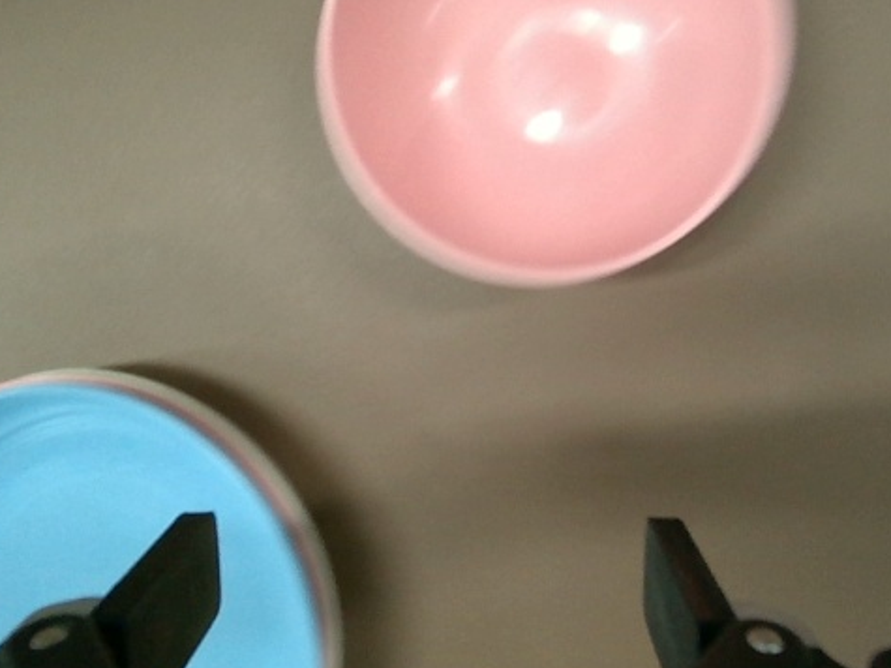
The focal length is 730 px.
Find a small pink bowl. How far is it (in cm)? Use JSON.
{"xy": [559, 23], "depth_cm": 25.0}
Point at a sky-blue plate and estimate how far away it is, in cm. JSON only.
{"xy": [29, 494], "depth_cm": 29.4}
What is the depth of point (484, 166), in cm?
25.1
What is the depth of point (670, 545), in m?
0.133
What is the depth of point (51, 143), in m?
0.300
